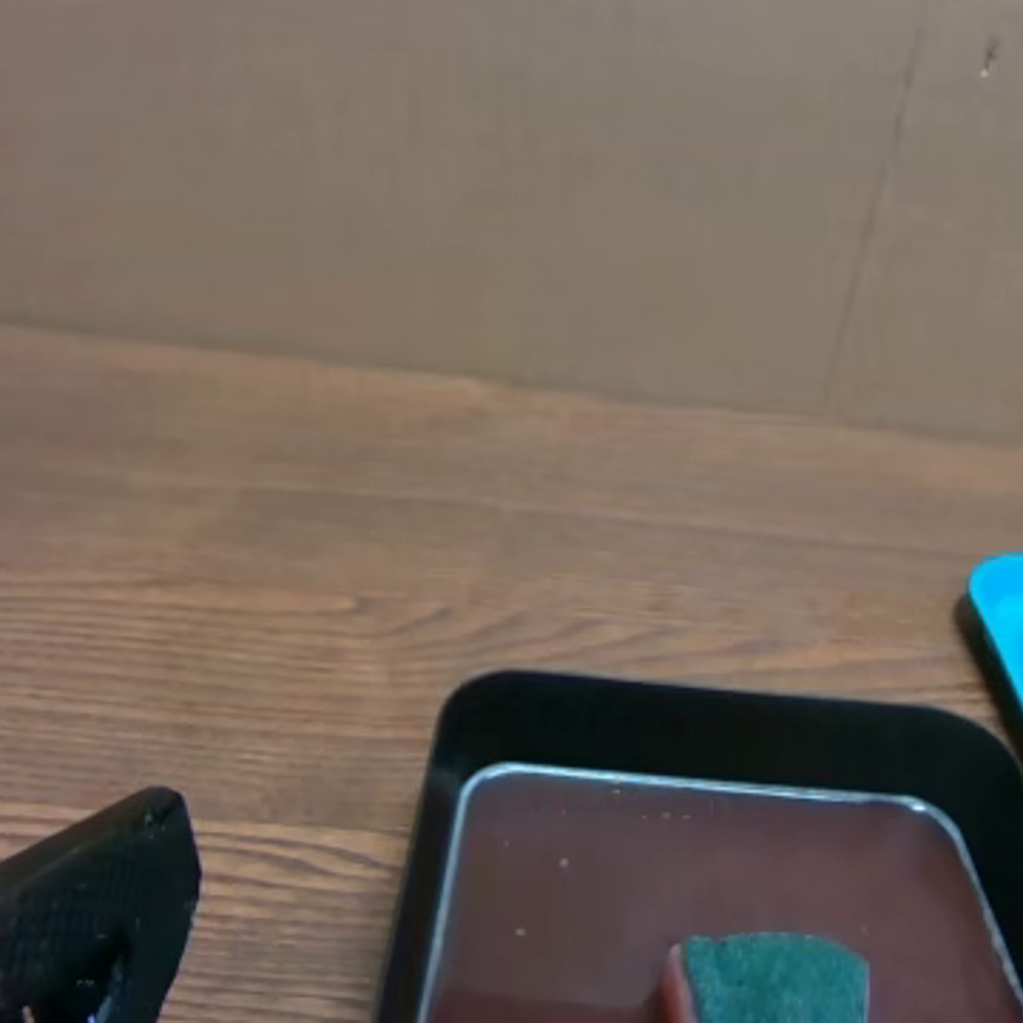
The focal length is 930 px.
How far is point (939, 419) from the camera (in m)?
0.645
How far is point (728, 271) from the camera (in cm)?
59.0
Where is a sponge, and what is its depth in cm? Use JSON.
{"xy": [751, 978], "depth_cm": 23.3}
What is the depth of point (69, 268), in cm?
57.9
